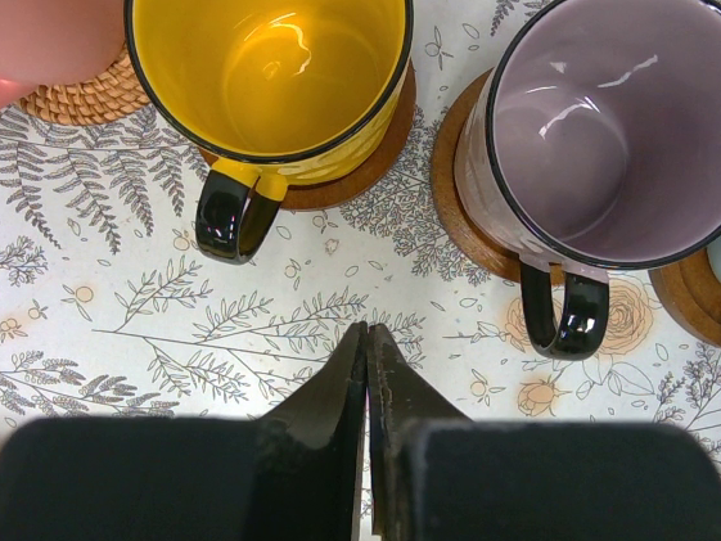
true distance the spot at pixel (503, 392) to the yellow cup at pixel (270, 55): 19.8 cm.
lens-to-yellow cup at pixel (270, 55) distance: 23.3 cm.
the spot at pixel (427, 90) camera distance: 24.4 cm.
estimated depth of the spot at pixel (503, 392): 25.1 cm.
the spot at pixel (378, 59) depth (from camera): 21.7 cm.
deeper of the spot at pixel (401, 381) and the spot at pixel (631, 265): The spot at pixel (631, 265).
